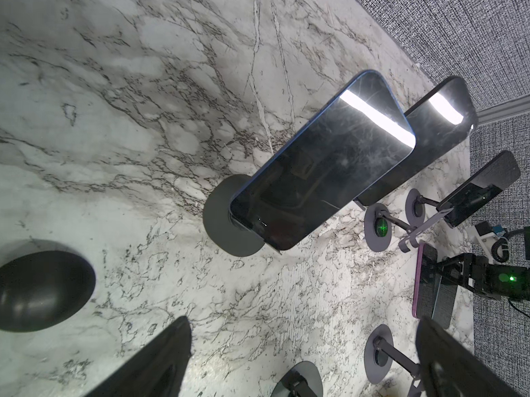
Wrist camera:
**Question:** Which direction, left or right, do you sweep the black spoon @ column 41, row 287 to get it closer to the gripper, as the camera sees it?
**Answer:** right

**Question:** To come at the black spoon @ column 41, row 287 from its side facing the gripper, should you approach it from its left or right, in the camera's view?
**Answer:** right

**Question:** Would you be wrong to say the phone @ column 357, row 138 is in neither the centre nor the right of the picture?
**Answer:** yes

